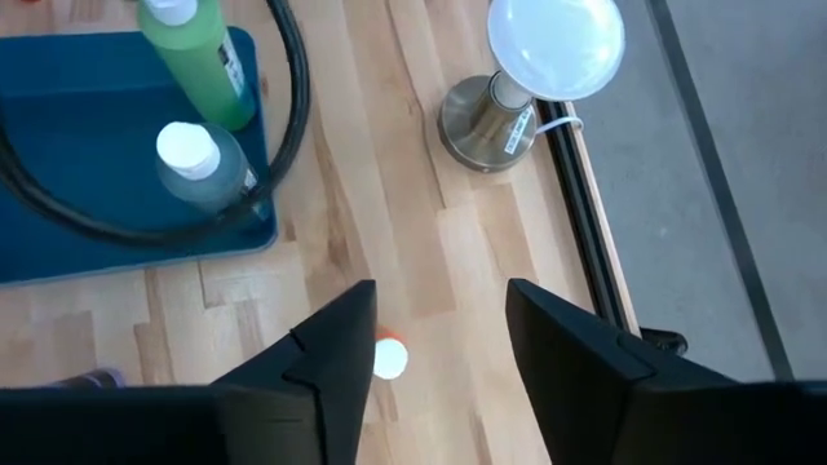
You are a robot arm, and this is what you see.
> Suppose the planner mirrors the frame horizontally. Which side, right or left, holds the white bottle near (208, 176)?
right
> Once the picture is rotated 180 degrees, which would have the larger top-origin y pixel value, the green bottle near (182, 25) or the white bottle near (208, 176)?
the green bottle
